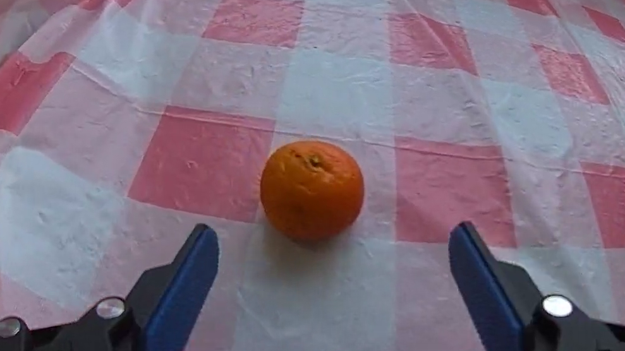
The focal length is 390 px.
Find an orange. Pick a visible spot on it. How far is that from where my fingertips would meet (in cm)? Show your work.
Where the fingertips would meet: at (334, 232), depth ~ 13.1 cm
Orange: at (310, 184), depth ~ 12.8 cm
Forward = object depth - fingertip depth = 12.8 - 13.1 = -0.3 cm
Right of the fingertips ~ -0.8 cm
Down from the fingertips ~ -1.7 cm
Total distance = sqrt(forward**2 + right**2 + down**2) = sqrt((-0.3)**2 + (-0.8)**2 + (-1.7)**2) = 1.9 cm
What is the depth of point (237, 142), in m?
0.17
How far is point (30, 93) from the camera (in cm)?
14.0
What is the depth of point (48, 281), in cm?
10.3
